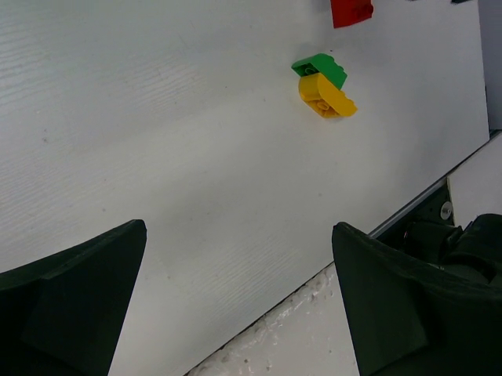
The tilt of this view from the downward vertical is 30°.
